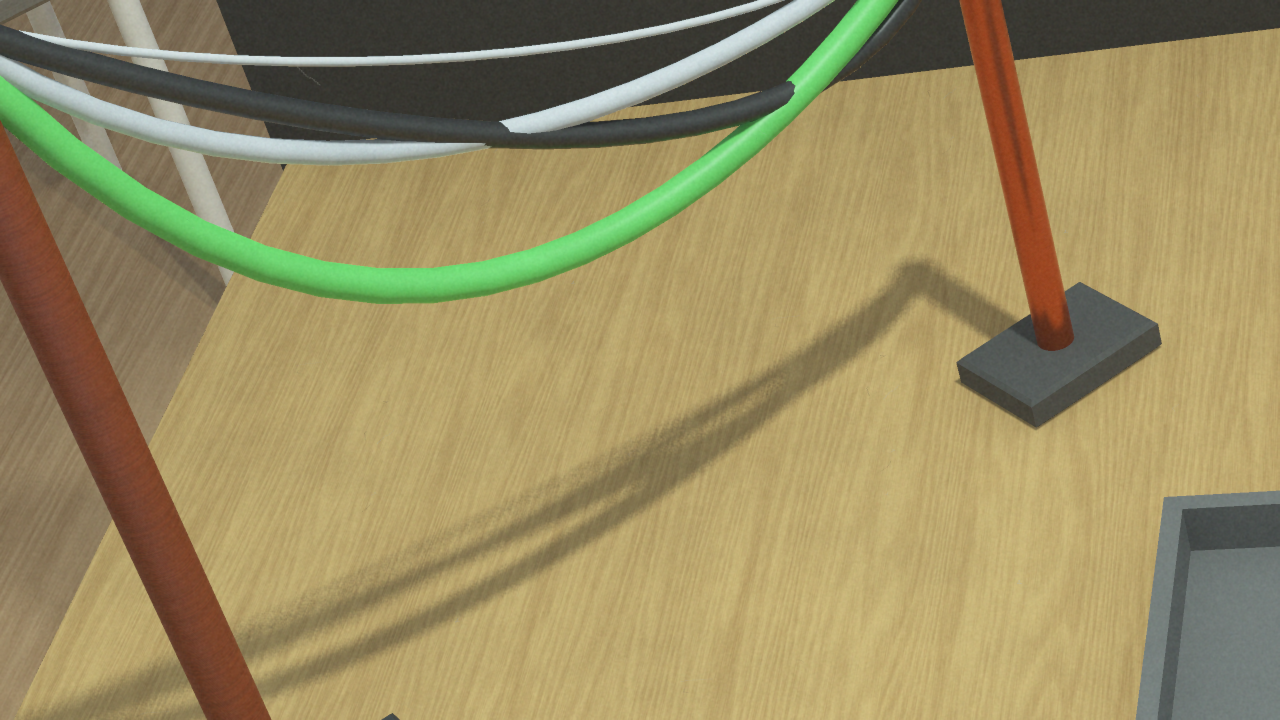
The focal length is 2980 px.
Tell me how far into the scene the surface at (630, 635) sits, measured from the camera. Use cm. Approx. 122 cm
Straight-line distance, the surface at (717, 123) to the surface at (630, 635)? Use cm. Approx. 22 cm
How much distance lies between the surface at (24, 381) and the surface at (1185, 663), point to point? Use cm. Approx. 212 cm
Relative to the camera, is the surface at (695, 145) nearer than the surface at (1185, 562)? True or false? False
